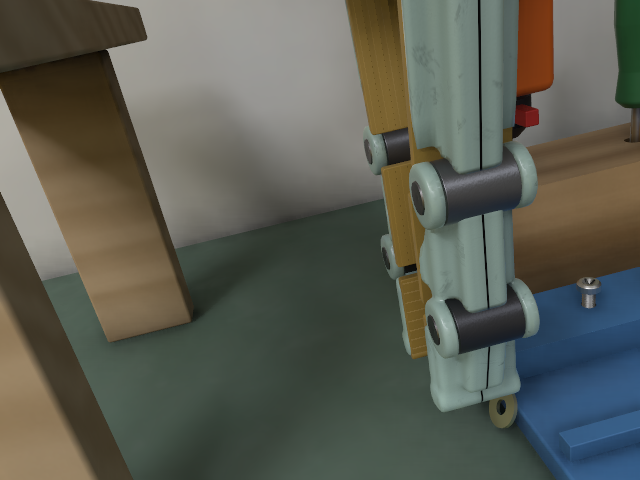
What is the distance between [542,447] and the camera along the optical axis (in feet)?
0.70

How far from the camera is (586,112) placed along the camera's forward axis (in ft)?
1.79

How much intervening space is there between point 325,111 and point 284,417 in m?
0.32

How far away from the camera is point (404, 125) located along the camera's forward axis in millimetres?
212

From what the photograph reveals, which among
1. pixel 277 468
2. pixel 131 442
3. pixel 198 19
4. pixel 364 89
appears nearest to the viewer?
pixel 364 89

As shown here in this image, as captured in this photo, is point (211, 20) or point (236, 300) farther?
point (211, 20)

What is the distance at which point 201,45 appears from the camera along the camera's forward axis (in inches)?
18.29

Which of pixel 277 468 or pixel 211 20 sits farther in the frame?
pixel 211 20

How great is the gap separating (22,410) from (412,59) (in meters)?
0.15

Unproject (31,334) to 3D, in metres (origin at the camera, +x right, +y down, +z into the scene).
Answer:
(-0.082, 0.027, 0.150)

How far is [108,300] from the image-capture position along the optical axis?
1.182 ft

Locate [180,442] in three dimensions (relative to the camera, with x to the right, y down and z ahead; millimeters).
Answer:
(-71, 103, 269)

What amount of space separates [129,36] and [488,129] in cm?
21.6

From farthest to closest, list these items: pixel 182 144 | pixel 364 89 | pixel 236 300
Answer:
pixel 182 144, pixel 236 300, pixel 364 89

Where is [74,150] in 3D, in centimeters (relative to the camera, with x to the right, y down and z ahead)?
(-14.8, -5.4, 32.0)

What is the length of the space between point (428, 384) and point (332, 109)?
1.007 feet

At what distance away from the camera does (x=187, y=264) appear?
1.551 feet

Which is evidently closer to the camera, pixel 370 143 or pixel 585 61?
pixel 370 143

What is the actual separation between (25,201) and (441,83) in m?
0.46

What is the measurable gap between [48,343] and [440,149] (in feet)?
0.43

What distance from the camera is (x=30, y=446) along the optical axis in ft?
0.52

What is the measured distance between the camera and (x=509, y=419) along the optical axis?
0.760 ft

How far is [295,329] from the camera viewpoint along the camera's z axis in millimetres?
344
